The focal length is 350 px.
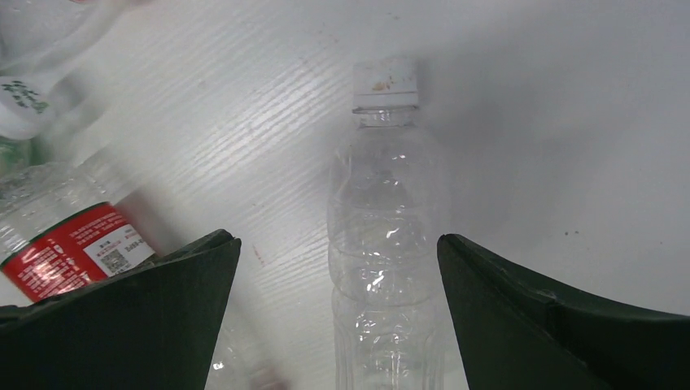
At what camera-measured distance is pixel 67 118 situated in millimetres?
222

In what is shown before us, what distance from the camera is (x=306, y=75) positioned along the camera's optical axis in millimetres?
201

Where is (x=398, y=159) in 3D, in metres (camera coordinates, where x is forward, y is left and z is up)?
(0.205, -0.033, 0.020)

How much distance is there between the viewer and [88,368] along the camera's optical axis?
0.063 m

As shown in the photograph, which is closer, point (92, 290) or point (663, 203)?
point (92, 290)

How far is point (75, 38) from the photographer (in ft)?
0.680

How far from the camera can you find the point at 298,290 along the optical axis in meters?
0.241

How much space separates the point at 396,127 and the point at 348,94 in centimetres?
3.4

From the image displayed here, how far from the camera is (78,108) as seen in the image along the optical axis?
21.9cm

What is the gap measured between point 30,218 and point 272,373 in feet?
0.603

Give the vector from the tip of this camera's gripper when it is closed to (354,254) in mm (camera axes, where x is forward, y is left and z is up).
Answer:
(74, -10, -21)

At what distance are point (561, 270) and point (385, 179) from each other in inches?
4.96

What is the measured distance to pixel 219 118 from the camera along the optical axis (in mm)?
212

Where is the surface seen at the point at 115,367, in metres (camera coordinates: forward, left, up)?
(0.070, 0.046, -0.035)

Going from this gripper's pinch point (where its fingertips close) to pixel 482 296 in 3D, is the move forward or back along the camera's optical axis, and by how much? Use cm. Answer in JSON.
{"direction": "back", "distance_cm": 4.6}

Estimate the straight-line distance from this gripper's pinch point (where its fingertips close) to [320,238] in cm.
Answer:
8.0

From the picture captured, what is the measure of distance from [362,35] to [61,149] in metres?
0.207

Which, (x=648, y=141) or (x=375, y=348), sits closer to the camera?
(x=648, y=141)

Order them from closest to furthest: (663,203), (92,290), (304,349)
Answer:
(92,290) < (663,203) < (304,349)

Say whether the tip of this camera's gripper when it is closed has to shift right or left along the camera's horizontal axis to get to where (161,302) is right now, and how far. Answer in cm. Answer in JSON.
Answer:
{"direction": "left", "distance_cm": 4.3}

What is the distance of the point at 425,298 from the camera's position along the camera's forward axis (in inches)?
8.85

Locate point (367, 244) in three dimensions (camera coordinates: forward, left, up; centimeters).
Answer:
(21.9, -1.6, -3.2)

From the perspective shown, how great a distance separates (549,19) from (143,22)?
0.736 feet

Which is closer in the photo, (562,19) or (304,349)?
(562,19)

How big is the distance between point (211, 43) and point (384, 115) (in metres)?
0.108

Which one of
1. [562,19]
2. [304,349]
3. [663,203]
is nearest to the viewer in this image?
[562,19]

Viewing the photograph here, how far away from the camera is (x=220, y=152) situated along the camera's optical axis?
0.218 meters
